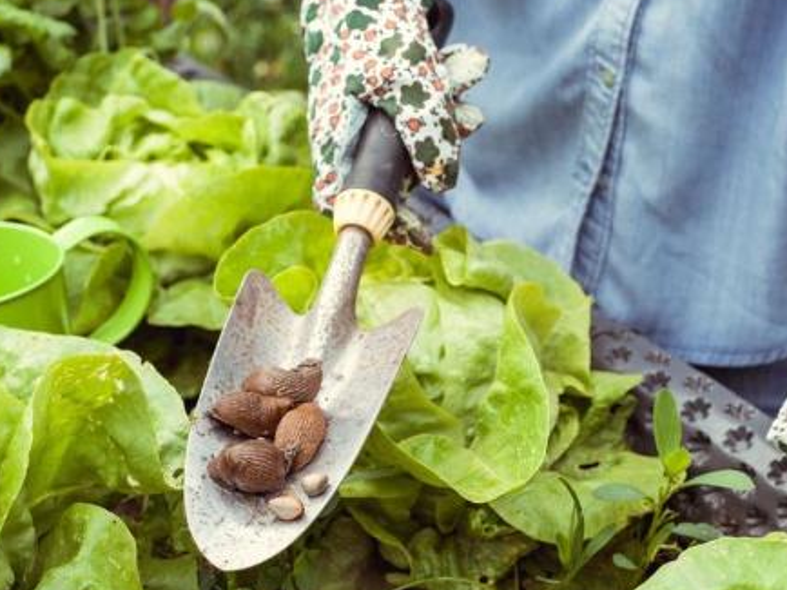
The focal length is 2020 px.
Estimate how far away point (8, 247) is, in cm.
110.2
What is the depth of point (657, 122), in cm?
121.6
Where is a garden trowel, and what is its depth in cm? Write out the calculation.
Location: (294, 344)
Opposite edges: (218, 567), (446, 6)
Apparent size = sqrt((446 - 218)**2 + (567 - 6)**2) = 606 px
Physical size ~ 29.6 cm
Distance from the camera = focal length * physical size / apparent size = 2020 * 29.6 / 606 = 98.7 cm
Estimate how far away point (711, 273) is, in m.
1.259
